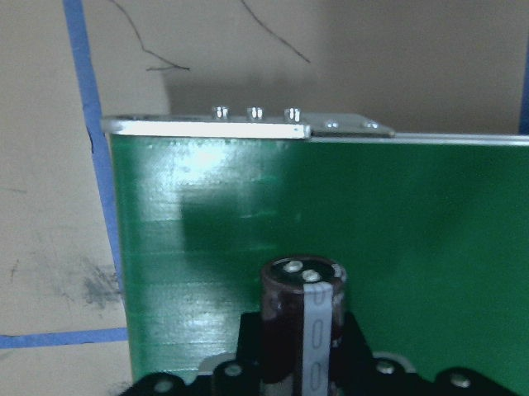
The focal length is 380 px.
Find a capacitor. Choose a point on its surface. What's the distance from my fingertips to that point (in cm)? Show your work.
Where the fingertips would meet: pixel (296, 336), depth ≈ 16.0 cm
Capacitor: pixel (302, 301), depth ≈ 12.6 cm
Ahead = object depth - fingertip depth = 12.6 - 16.0 = -3.4 cm
Right of the fingertips ≈ -0.1 cm
Down from the fingertips ≈ -2.4 cm
Distance = √(ahead² + right² + down²) = √((-3.4)² + (-0.1)² + (-2.4)²) = 4.2 cm
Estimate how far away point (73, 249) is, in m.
0.237
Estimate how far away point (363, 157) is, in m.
0.149
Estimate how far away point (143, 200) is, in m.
0.152
